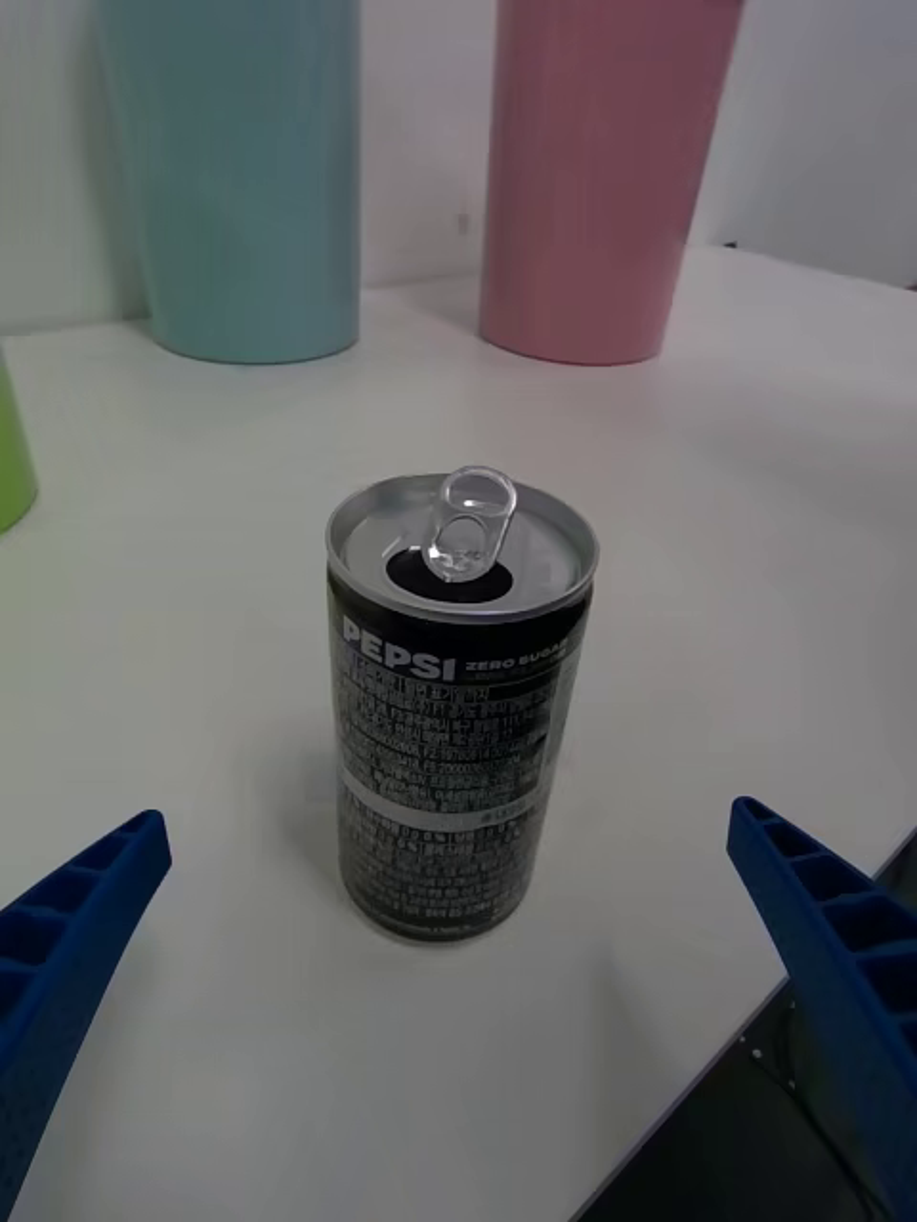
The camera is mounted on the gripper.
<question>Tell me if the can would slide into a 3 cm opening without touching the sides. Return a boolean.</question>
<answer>false</answer>
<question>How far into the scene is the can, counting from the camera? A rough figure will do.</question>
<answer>Estimated at 14 cm.</answer>
